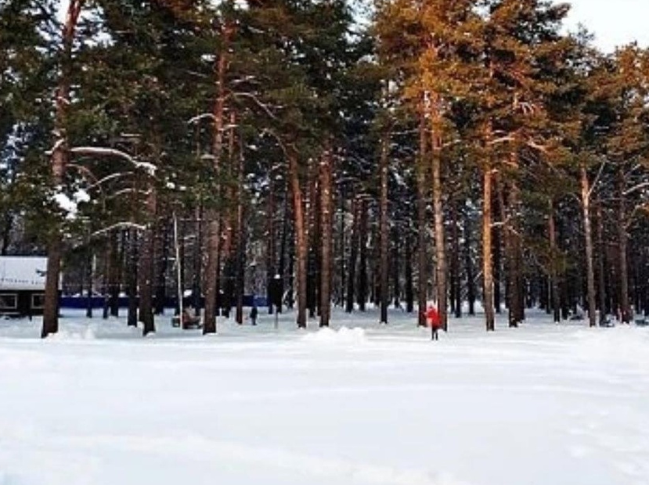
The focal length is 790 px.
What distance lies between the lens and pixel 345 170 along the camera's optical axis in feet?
145

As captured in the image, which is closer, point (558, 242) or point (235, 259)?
point (235, 259)

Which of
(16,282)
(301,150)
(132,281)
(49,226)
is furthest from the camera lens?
(16,282)

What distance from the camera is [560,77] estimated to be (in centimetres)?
3451

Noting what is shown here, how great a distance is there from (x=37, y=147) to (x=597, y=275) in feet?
126

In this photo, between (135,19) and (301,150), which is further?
(301,150)

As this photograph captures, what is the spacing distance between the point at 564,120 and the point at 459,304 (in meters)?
19.5

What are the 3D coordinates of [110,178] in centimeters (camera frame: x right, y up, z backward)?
(-735, 223, -2792)

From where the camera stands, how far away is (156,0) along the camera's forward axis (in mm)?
26364

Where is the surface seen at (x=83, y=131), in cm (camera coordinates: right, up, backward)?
(-717, 333, -2408)

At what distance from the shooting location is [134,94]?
24261 mm

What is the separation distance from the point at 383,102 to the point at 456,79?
6110mm

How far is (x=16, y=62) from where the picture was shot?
24.7m

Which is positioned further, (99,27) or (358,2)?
(358,2)

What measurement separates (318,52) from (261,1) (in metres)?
4.21

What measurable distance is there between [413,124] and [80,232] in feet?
59.4

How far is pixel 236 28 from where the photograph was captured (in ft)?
90.0

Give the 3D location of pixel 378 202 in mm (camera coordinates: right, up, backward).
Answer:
(3243, 2415, -47192)

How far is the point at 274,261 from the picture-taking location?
44.8m

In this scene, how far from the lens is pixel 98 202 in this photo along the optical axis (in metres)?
24.3

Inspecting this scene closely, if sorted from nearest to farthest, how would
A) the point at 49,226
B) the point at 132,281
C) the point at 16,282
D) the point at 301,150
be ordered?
the point at 49,226 < the point at 301,150 < the point at 132,281 < the point at 16,282

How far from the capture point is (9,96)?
23.9 m

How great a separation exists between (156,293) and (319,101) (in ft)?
95.0
